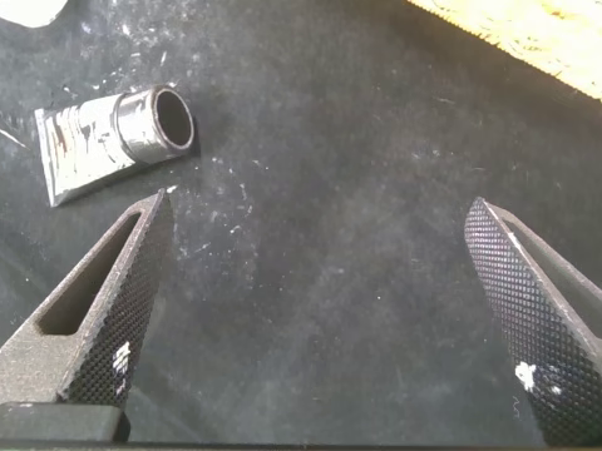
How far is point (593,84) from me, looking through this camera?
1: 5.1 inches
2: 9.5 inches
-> 2
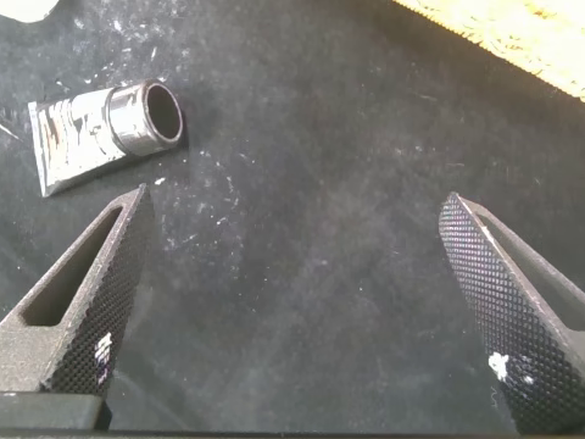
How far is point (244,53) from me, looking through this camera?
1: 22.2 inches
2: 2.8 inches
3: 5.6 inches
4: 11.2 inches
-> 4
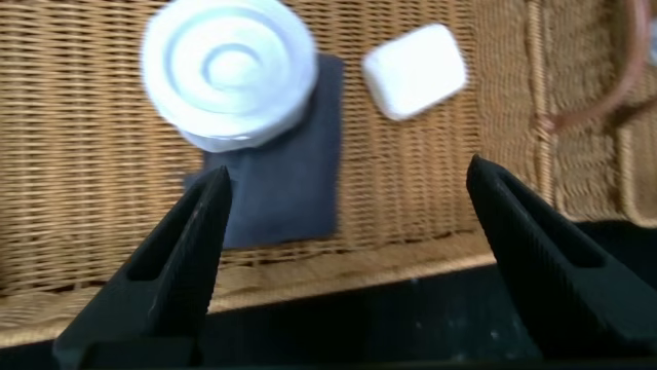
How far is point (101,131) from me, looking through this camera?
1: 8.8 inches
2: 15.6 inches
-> 1
